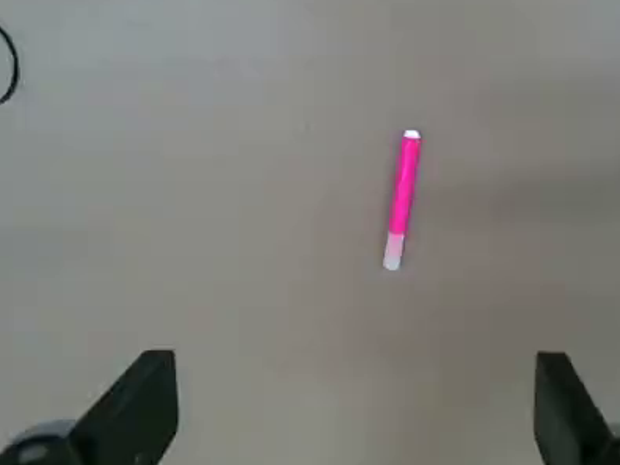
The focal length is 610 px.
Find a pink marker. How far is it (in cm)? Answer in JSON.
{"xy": [412, 139], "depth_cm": 55.5}
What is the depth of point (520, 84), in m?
0.556
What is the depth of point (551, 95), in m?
0.558
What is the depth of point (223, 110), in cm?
55.5
